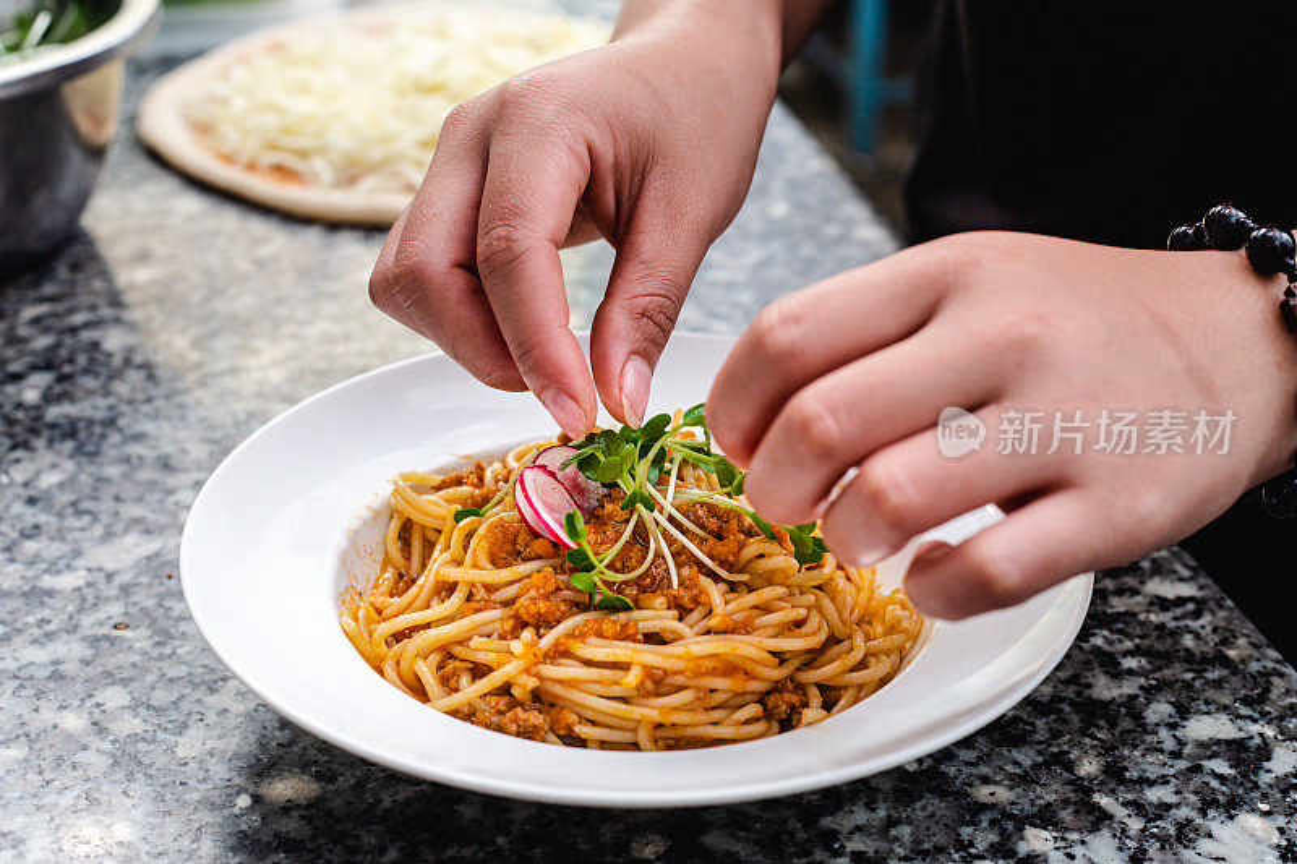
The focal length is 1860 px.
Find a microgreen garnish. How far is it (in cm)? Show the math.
Pixel: (654, 506)
Edge pixels: (566, 516), (813, 522)
Size in the image = √((813 - 566)² + (522 - 516)²) = 247 px
Actual size ≈ 7.5 cm
Distance from the camera = focal length · actual size / size in the image = 1860 · 7.5 / 247 = 56.5 cm
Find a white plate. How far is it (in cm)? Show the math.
Pixel: (336, 697)
Edge pixels: (187, 522), (1004, 710)
Size in the image = √((1004 - 187)² + (710 - 522)²) = 838 px
Actual size ≈ 22.7 cm
Distance from the camera = focal length · actual size / size in the image = 1860 · 22.7 / 838 = 50.4 cm
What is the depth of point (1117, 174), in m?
0.65
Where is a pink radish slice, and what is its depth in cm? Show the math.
Pixel: (543, 503)
Edge pixels: (526, 467), (566, 548)
Size in the image = √((566 - 526)² + (548 - 467)²) = 90 px
Actual size ≈ 2.8 cm
Distance from the camera = focal length · actual size / size in the image = 1860 · 2.8 / 90 = 57.9 cm
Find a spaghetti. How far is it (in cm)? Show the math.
Pixel: (642, 657)
Edge pixels: (355, 589), (915, 642)
Size in the image = √((915 - 355)² + (642 - 589)²) = 563 px
Actual size ≈ 16.9 cm
Distance from the camera = focal length · actual size / size in the image = 1860 · 16.9 / 563 = 55.8 cm
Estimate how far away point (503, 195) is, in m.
0.54
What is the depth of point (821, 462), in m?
0.45
